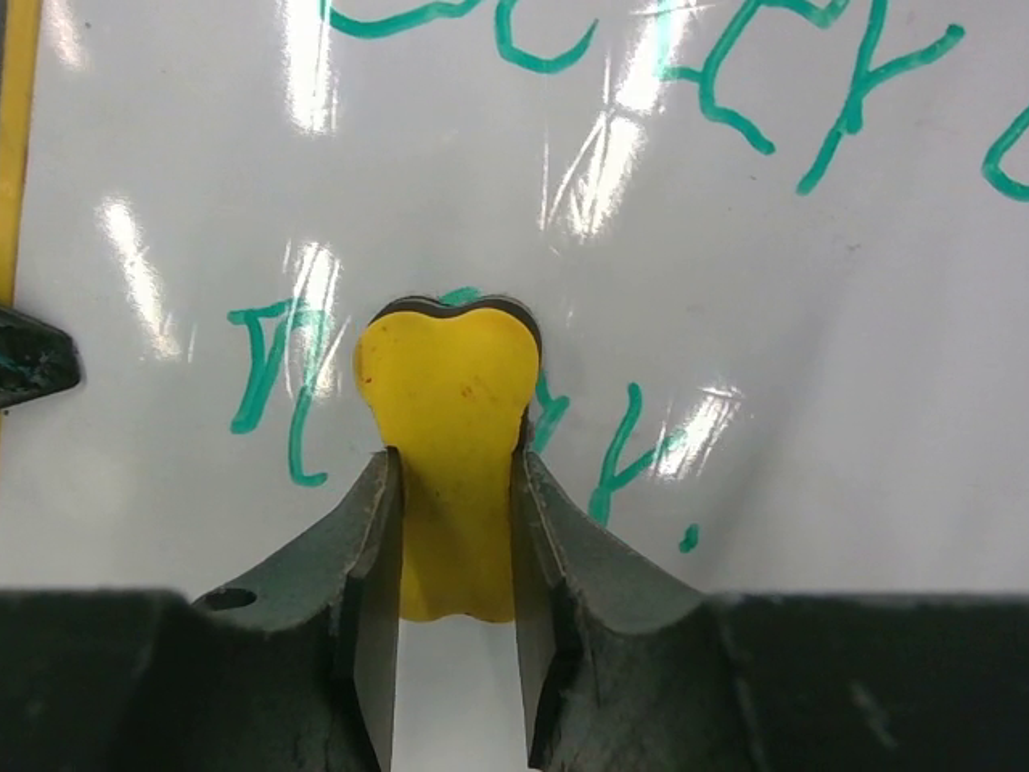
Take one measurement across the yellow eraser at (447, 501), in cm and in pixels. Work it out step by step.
True size ≈ 7.0 cm
Endpoints: (447, 304), (447, 615)
Size in the image = 615 - 304 = 311 px
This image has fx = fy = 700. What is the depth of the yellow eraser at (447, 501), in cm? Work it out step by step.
Distance from the camera = focal length × true size / size in the image = 700 × 7.0 / 311 = 15.8 cm
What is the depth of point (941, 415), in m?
0.161
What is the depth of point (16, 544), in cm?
16.9
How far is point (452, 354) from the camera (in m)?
0.142
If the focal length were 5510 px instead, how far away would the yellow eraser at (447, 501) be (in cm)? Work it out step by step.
Distance from the camera = focal length × true size / size in the image = 5510 × 7.0 / 311 = 124.0 cm
